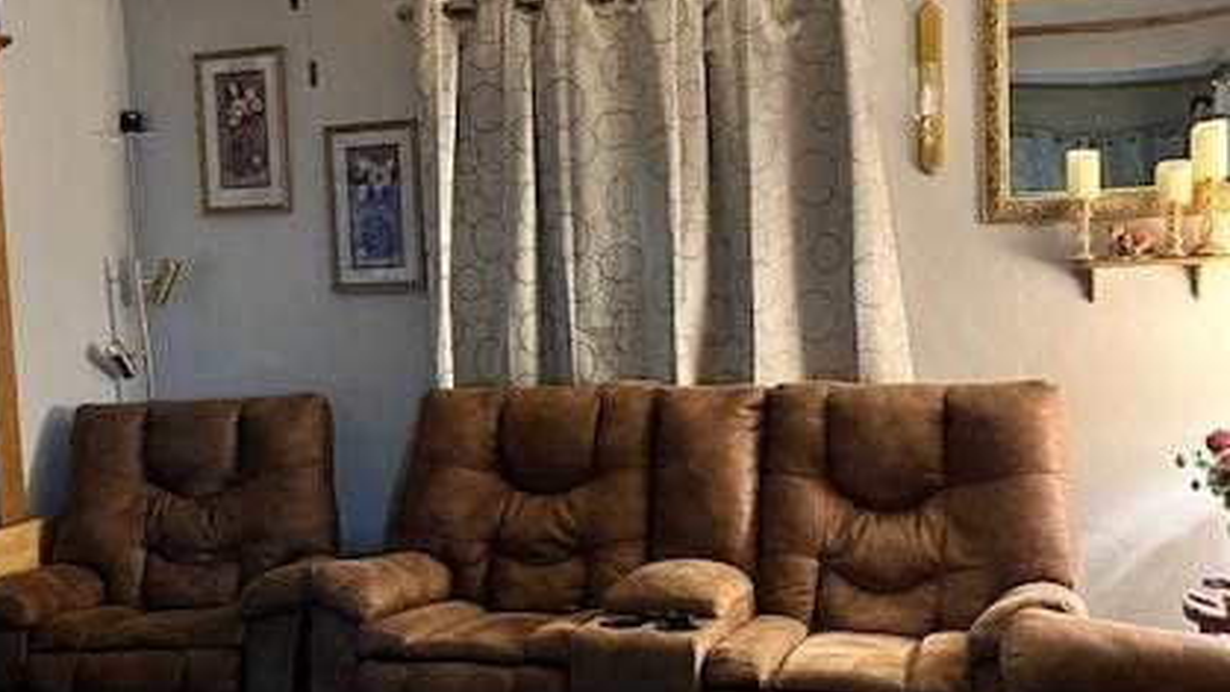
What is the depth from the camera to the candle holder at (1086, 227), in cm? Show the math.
Edge pixels: (1084, 199), (1084, 262)
True size across the view ≈ 16.5 cm
Apparent size = 262 − 199 = 63 px
Focal length ≈ 1380 px
Depth = focal length × true size ÷ apparent size = 1380 × 16.5 ÷ 63 = 361.4 cm
